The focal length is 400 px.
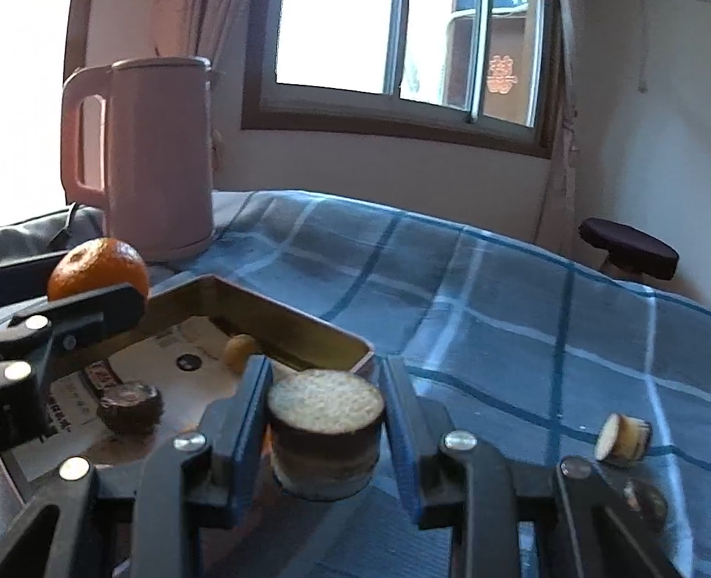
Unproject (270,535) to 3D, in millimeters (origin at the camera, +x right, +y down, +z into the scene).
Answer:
(-36, 114, 153)

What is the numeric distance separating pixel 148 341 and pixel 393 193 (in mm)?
1396

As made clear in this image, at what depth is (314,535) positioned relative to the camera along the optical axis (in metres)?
0.157

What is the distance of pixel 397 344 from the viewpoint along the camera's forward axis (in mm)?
318

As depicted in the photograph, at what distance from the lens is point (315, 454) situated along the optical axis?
9.5 cm

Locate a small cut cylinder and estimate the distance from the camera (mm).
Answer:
[620,438], 196 mm

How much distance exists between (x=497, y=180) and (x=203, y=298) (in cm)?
191.7

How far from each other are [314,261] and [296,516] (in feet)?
0.952

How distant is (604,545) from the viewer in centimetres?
5.2

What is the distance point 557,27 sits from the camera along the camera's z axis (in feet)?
5.654

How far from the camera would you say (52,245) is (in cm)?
34.5

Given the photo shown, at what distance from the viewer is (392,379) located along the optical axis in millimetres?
108

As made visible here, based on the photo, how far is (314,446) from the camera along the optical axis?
95mm

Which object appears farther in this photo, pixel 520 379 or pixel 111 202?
pixel 111 202

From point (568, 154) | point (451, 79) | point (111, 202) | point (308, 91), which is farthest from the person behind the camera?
point (568, 154)

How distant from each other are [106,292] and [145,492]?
0.271 feet

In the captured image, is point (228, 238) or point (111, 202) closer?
point (111, 202)

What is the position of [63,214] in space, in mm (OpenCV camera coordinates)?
(-390, -96, 415)
